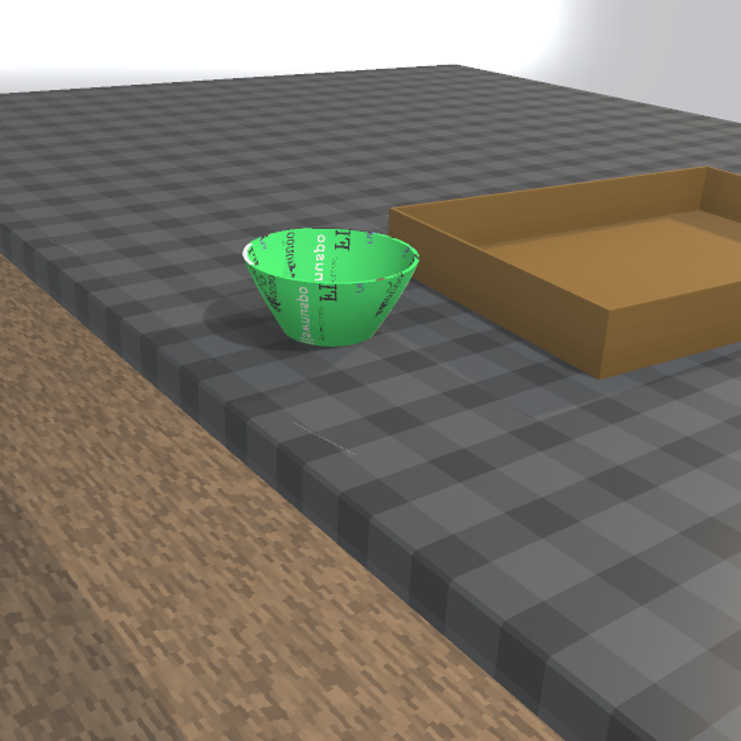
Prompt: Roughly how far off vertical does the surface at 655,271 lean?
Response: 90 deg

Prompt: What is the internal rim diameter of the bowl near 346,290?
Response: 10.3 cm

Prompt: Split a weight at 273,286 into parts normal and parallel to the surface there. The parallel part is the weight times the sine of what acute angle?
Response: 68 deg

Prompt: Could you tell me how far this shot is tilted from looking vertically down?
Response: 65 deg

